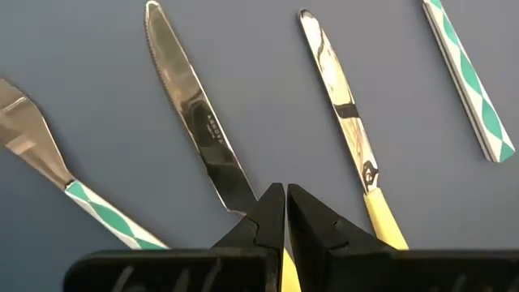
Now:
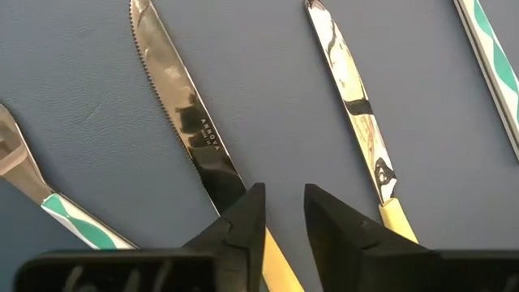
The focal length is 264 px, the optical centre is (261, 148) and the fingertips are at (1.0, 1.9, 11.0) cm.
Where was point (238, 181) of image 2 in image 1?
[238, 172]
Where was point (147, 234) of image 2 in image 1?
[156, 219]
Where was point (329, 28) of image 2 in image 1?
[318, 35]
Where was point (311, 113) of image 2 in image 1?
[304, 114]
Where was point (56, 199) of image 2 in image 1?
[78, 185]
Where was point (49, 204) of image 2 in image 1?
[71, 190]
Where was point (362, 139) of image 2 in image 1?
[350, 143]
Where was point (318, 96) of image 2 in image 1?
[310, 98]
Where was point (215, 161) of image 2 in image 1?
[218, 156]
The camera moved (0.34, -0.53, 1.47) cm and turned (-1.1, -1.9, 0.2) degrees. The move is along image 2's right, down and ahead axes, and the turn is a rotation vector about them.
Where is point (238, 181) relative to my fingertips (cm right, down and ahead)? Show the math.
In image 1: (238, 172)
Lens distortion: small
Corrected for the turn = (238, 172) rotated by (1.1, 1.9, -0.2) degrees = (247, 167)
Shift in y = 167 - 181 = -14 px
Pixels from centre = 167 - 148 = 19 px
Depth = (focal length * move down - pixels from centre * move ahead) / shift = (264 * (-0.53) - 19 * 1.47) / (-14) = (-139.92 - 27.93) / (-14) = -167.85 / (-14) = 12.0 cm
Right of the camera = (x - centre x) * depth / focal length = (238 - 261) * 12.0 / 264 = -1.0 cm
Down from the camera = (y - centre y) * depth / focal length = (181 - 148) * 12.0 / 264 = 1.5 cm
From the fingertips = (right, down, depth) - fingertips = (-1.0, 1.5, 12.0) - (1.0, 1.9, 11.0) = (-2.0, -0.4, 1.0) cm
Between the fingers? maybe
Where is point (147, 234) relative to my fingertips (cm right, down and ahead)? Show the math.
In image 1: (156, 219)
Lens distortion: small
Corrected for the turn = (156, 219) rotated by (1.1, 1.9, -0.2) degrees = (167, 213)
Shift in y = 213 - 234 = -21 px
Pixels from centre = 213 - 148 = 65 px
Depth = (focal length * move down - pixels from centre * move ahead) / shift = (264 * (-0.53) - 65 * 1.47) / (-21) = (-139.92 - 95.55) / (-21) = -235.47 / (-21) = 11.2 cm
Right of the camera = (x - centre x) * depth / focal length = (147 - 261) * 11.2 / 264 = -4.8 cm
Down from the camera = (y - centre y) * depth / focal length = (234 - 148) * 11.2 / 264 = 3.6 cm
From the fingertips = (right, down, depth) - fingertips = (-4.8, 3.6, 11.2) - (1.0, 1.9, 11.0) = (-5.8, 1.7, 0.2) cm
Between the fingers? no
